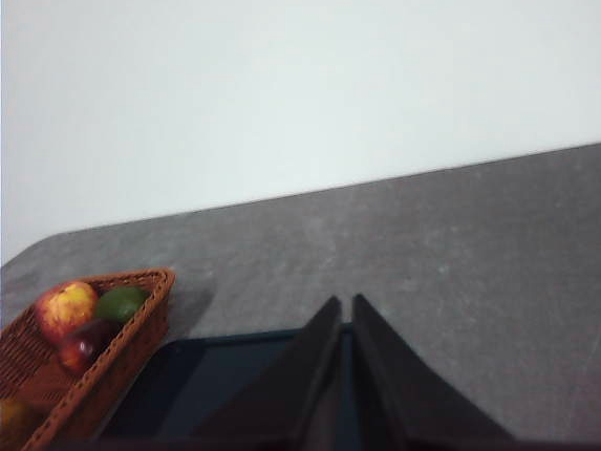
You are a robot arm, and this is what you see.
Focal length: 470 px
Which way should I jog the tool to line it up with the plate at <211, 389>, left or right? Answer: Left
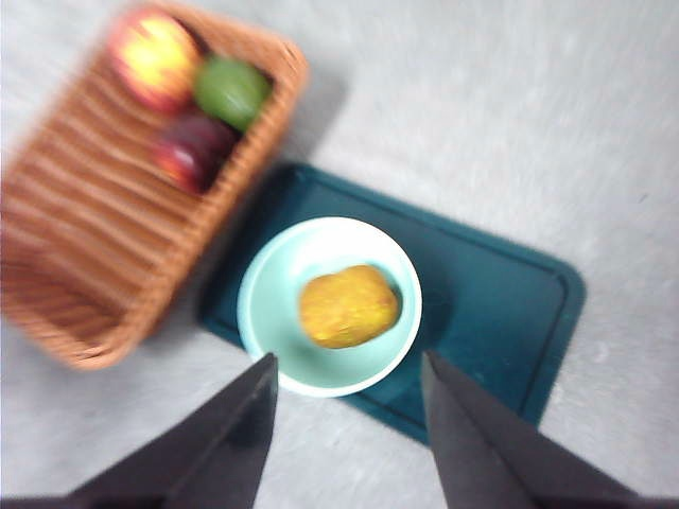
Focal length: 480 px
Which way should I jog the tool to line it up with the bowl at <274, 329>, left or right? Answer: Left
